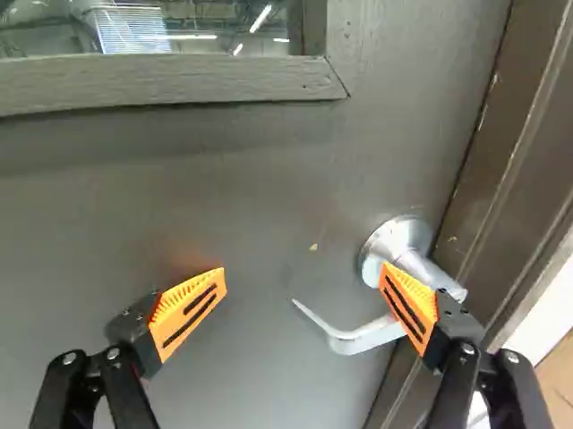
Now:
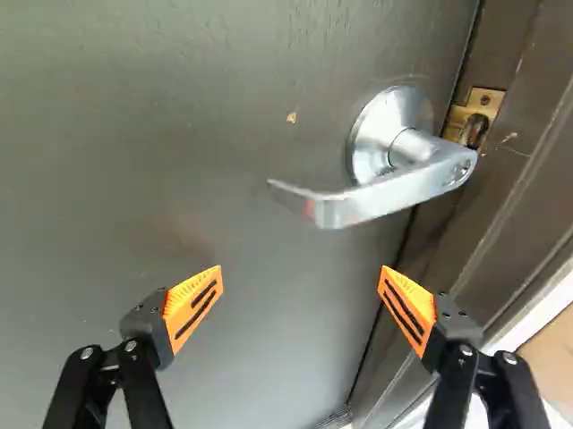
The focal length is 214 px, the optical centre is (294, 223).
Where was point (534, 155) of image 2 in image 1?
[469, 254]
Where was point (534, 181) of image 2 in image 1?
[471, 271]
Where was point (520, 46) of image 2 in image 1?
[454, 184]
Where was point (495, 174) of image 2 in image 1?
[446, 261]
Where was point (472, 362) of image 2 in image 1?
on the gripper
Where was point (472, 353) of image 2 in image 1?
on the gripper
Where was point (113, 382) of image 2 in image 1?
on the gripper
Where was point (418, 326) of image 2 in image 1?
on the gripper
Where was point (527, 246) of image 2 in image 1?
[473, 316]
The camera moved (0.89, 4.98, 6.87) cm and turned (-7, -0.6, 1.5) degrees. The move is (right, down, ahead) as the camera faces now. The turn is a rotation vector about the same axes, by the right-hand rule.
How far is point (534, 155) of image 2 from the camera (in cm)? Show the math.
In image 1: (469, 254)
Lens distortion: too large to triangulate
Depth by eye ≈ 14.9 cm
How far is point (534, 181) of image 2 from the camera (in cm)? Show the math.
In image 1: (471, 271)
Lens distortion: too large to triangulate
Depth by eye ≈ 15.7 cm
